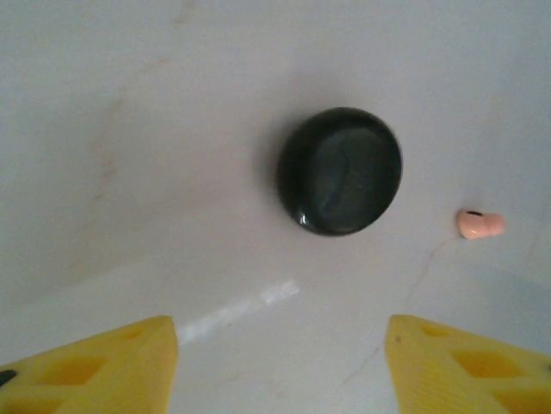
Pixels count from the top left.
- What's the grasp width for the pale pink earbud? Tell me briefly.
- About 1.3cm across.
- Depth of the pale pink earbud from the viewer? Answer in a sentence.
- I'd estimate 18.0cm.
